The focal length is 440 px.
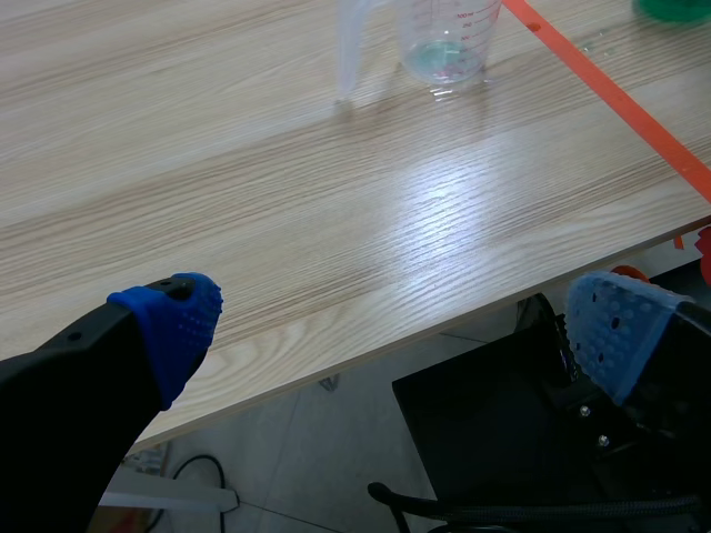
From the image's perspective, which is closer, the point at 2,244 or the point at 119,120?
the point at 2,244

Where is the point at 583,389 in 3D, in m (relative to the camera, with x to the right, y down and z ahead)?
(0.223, 0.114, 0.431)

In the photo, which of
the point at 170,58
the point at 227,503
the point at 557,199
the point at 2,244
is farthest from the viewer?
the point at 227,503

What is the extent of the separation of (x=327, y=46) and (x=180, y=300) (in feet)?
1.232

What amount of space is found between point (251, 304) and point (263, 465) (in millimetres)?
691

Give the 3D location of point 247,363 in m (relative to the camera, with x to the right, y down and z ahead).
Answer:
(-0.067, 0.053, 0.261)

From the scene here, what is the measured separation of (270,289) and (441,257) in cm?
11.2

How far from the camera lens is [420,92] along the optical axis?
1.173 ft

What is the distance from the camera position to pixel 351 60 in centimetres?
33.8

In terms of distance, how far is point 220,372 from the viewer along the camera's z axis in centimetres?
26.0

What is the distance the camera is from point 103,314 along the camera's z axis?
80 mm

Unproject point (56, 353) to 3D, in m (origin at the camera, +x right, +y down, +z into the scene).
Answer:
(-0.047, 0.012, 0.067)

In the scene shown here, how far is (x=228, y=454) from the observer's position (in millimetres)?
875

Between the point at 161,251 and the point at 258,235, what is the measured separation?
70 millimetres

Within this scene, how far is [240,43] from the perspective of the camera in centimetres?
41.6

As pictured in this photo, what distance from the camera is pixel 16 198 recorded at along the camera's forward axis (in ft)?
1.143

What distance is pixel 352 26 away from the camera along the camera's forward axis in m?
0.316

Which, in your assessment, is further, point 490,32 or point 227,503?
point 227,503

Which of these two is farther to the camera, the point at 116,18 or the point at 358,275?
the point at 116,18

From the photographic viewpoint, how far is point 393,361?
3.046 feet

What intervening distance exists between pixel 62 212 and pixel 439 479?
1.342 feet

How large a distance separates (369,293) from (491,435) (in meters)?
0.252

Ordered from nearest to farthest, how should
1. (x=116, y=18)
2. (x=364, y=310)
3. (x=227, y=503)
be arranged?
1. (x=364, y=310)
2. (x=116, y=18)
3. (x=227, y=503)
